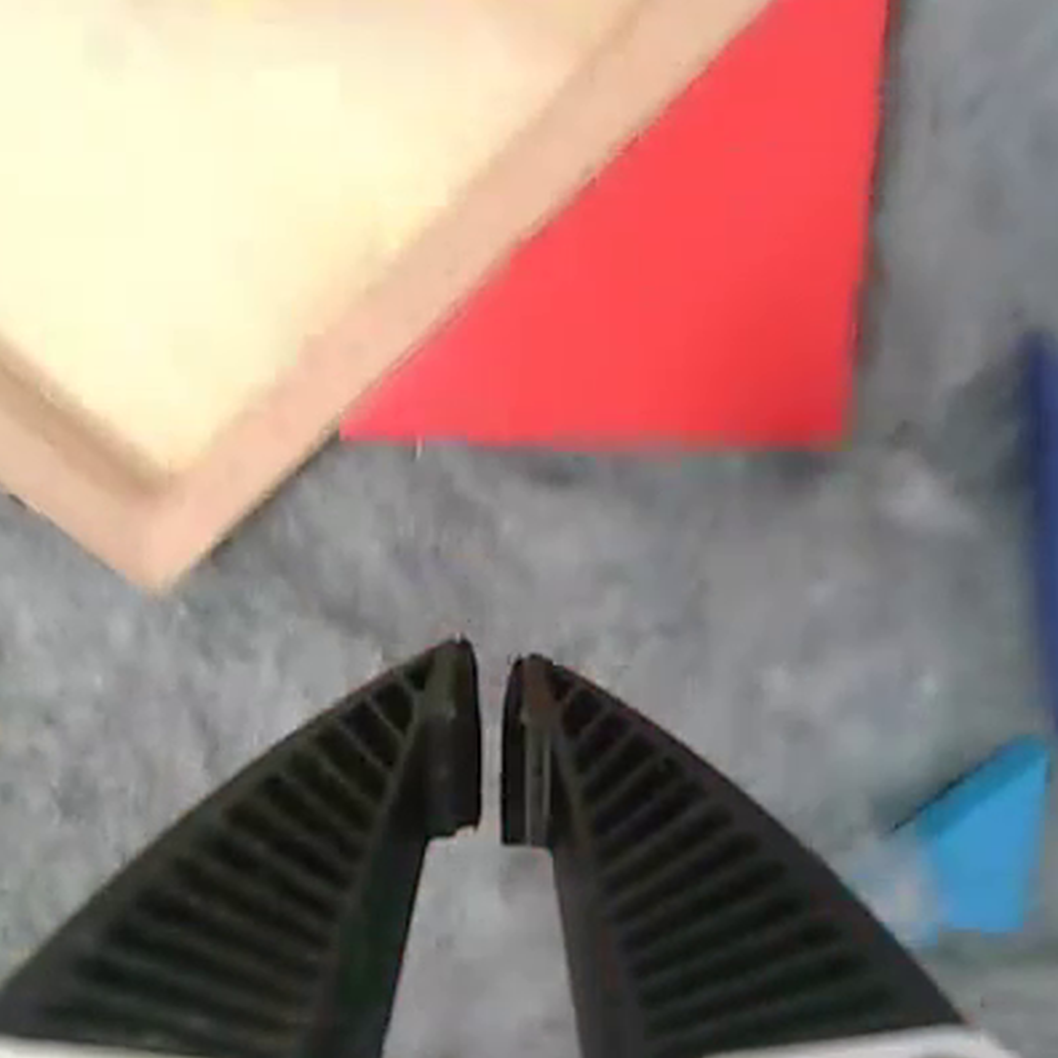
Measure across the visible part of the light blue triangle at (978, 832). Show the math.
True span ≈ 2.0 cm
Edge pixels: (909, 825), (1039, 839)
Span in the image = √((1039 - 909)² + (839 - 825)²) = 131 px
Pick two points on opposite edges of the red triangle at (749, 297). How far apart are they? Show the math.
True span ≈ 4.5 cm
Edge pixels: (615, 162), (847, 395)
Span in the image = √((847 - 615)² + (395 - 162)²) = 329 px
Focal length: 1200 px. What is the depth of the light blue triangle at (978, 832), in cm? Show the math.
Distance from the camera = focal length × true span / span in the image = 1200 × 2.0 / 131 = 18.3 cm
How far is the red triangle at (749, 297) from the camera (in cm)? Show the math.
Distance from the camera = focal length × true span / span in the image = 1200 × 4.5 / 329 = 16.4 cm
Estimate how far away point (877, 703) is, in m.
0.190
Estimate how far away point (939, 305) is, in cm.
16.6
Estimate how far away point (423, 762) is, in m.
0.116
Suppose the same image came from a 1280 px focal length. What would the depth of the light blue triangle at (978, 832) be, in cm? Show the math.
Distance from the camera = focal length × true span / span in the image = 1280 × 2.0 / 131 = 19.5 cm
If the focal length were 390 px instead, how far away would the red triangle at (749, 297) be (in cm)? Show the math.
Distance from the camera = focal length × true span / span in the image = 390 × 4.5 / 329 = 5.3 cm
